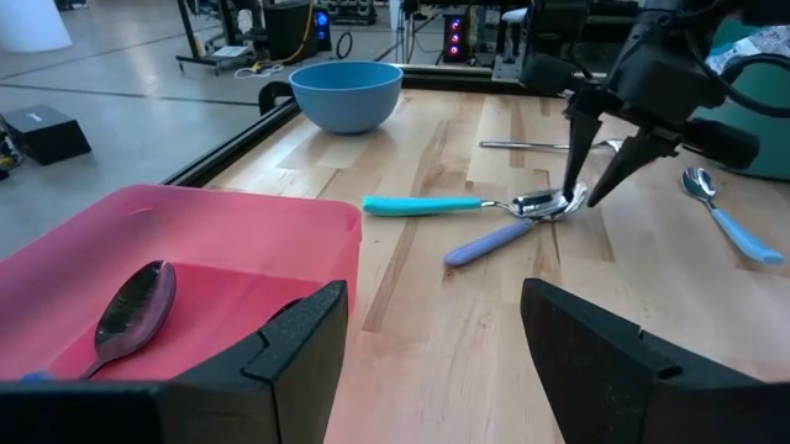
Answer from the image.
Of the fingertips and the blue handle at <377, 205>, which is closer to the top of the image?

The blue handle at <377, 205>

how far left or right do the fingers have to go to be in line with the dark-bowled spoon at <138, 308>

Left by 17.5 cm

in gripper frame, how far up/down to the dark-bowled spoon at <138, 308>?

Down by 8.0 cm

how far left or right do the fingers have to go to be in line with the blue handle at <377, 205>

Left by 3.1 cm

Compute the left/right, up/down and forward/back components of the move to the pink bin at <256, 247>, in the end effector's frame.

Left by 11.7 cm, down by 6.1 cm, forward by 17.7 cm

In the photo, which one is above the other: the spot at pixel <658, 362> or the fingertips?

The fingertips

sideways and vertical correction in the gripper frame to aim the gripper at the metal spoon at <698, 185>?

Right by 28.9 cm, down by 4.2 cm

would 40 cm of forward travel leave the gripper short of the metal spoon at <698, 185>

No

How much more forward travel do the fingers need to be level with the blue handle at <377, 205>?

Approximately 25.5 cm

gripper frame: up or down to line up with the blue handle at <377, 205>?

Down

